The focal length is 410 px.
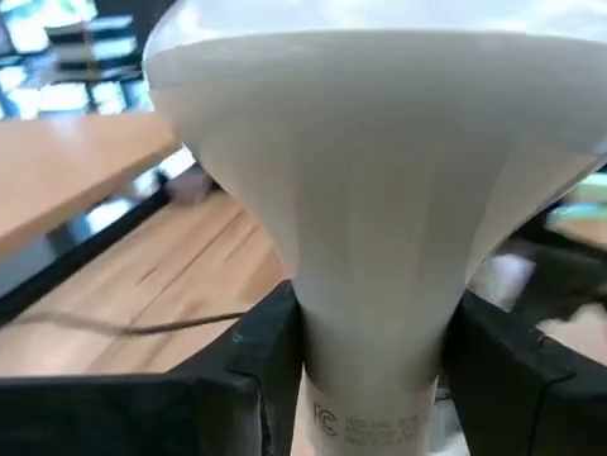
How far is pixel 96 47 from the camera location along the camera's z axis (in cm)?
218.3

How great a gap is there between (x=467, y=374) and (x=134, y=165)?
0.708 m

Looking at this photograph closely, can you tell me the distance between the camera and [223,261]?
52.3cm

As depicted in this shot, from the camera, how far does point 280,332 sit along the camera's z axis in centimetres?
7.7

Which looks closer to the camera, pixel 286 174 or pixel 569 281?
pixel 286 174

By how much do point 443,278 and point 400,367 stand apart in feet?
0.079

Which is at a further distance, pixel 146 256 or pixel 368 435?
pixel 146 256

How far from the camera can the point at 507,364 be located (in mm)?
67

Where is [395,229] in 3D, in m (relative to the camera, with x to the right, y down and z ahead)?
(0.014, 0.000, 0.062)

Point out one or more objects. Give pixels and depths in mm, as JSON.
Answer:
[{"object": "lightbulb", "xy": [406, 202], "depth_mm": 59}]

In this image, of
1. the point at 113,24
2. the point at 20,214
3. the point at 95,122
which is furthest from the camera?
the point at 113,24

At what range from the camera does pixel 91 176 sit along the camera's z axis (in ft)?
2.152

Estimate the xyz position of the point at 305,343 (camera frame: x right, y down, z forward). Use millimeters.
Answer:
(1, 26, 93)

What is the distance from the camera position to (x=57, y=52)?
227.7 cm

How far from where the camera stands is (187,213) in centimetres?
66.9

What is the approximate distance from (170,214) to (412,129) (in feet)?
2.164

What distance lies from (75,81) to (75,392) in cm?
274.8

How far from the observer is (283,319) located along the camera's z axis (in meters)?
0.082
